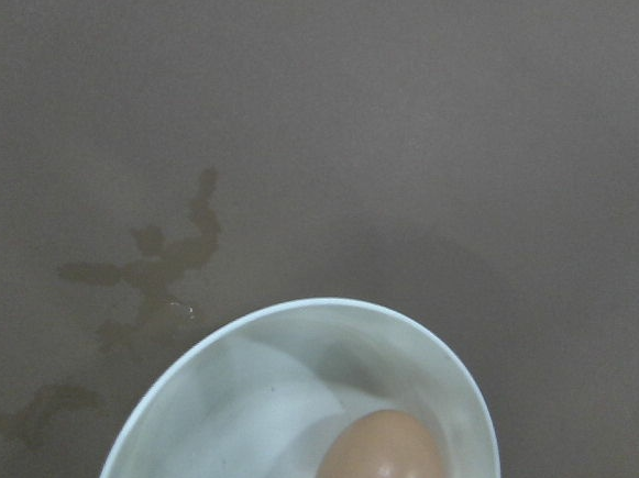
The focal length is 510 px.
**Give me the range from the camera to point (114, 95). Round it.**
16 cm

**Where in the image do you see an egg, and how far from the camera (in centimetres)? (Use missing if it's out of view.)**
(377, 464), 16 cm

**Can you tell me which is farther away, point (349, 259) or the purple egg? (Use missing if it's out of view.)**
missing

